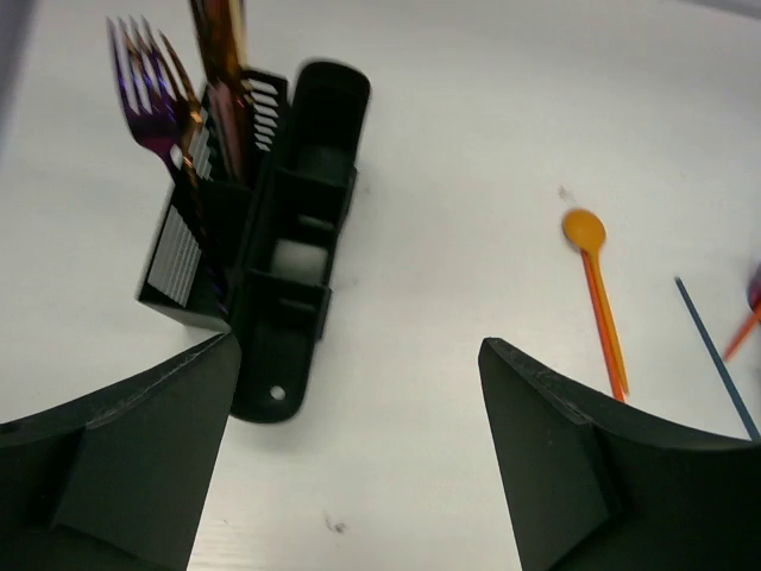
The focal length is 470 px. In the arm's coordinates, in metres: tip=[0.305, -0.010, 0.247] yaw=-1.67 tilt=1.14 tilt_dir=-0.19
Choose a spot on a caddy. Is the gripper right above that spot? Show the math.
Caddy: pixel (291, 250)
Where the gripper would land: (313, 383)
Offset right in the image ≈ -0.023 m
Offset up in the image ≈ 0.106 m
Image right, in the arm's axes = (cos(yaw), sin(yaw)) = (cos(-1.67), sin(-1.67)) = (-0.099, -0.995)
Image up, in the arm's axes = (-sin(yaw), cos(yaw)) = (0.995, -0.099)
Move = offset right × image right + offset up × image up = -0.023 × (-0.099, -0.995) + 0.106 × (0.995, -0.099) = (0.108, 0.012) m
Goal = tip + move = (0.305, -0.010) + (0.108, 0.012) = (0.413, 0.002) m
Distance to move = √(0.108² + 0.012²) = 0.109 m
Lined up (within 0.02 m)? 0.109 ≥ 0.02, so no
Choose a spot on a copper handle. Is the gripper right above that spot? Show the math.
Copper handle: pixel (220, 36)
Where the gripper would land: (313, 383)
Offset right in the image ≈ -0.066 m
Offset up in the image ≈ 0.168 m
Image right, in the arm's axes = (cos(yaw), sin(yaw)) = (cos(-1.67), sin(-1.67)) = (-0.099, -0.995)
Image up, in the arm's axes = (-sin(yaw), cos(yaw)) = (0.995, -0.099)
Move = offset right × image right + offset up × image up = -0.066 × (-0.099, -0.995) + 0.168 × (0.995, -0.099) = (0.174, 0.049) m
Goal = tip + move = (0.305, -0.010) + (0.174, 0.049) = (0.479, 0.039) m
Distance to move = √(0.174² + 0.049²) = 0.181 m
Lined up (within 0.02 m)? 0.181 ≥ 0.02, so no
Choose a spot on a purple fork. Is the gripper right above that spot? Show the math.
Purple fork: pixel (150, 123)
Where the gripper would land: (313, 383)
Offset right in the image ≈ -0.094 m
Offset up in the image ≈ 0.115 m
Image right, in the arm's axes = (cos(yaw), sin(yaw)) = (cos(-1.67), sin(-1.67)) = (-0.099, -0.995)
Image up, in the arm's axes = (-sin(yaw), cos(yaw)) = (0.995, -0.099)
Move = offset right × image right + offset up × image up = -0.094 × (-0.099, -0.995) + 0.115 × (0.995, -0.099) = (0.124, 0.082) m
Goal = tip + move = (0.305, -0.010) + (0.124, 0.082) = (0.429, 0.072) m
Distance to move = √(0.124² + 0.082²) = 0.149 m
Lined up (within 0.02 m)? 0.149 ≥ 0.02, so no
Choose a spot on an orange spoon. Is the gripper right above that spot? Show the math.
Orange spoon: pixel (584, 230)
Where the gripper would land: (313, 383)
Offset right in the image ≈ 0.244 m
Offset up in the image ≈ 0.144 m
Image right, in the arm's axes = (cos(yaw), sin(yaw)) = (cos(-1.67), sin(-1.67)) = (-0.099, -0.995)
Image up, in the arm's axes = (-sin(yaw), cos(yaw)) = (0.995, -0.099)
Move = offset right × image right + offset up × image up = 0.244 × (-0.099, -0.995) + 0.144 × (0.995, -0.099) = (0.119, -0.257) m
Goal = tip + move = (0.305, -0.010) + (0.119, -0.257) = (0.424, -0.267) m
Distance to move = √(0.119² + (-0.257)²) = 0.283 m
Lined up (within 0.02 m)? 0.283 ≥ 0.02, so no
